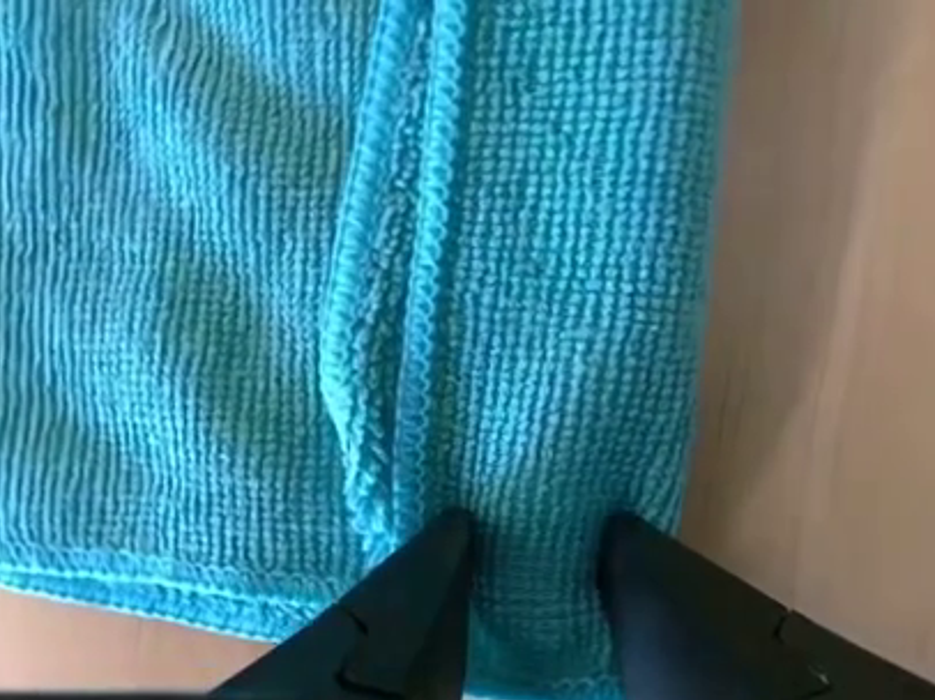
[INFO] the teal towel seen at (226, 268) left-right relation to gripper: left
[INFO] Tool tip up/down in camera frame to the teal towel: up
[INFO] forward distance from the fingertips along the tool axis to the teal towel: 0.015 m
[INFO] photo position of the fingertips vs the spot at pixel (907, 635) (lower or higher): higher
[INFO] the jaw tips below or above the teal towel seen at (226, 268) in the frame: below
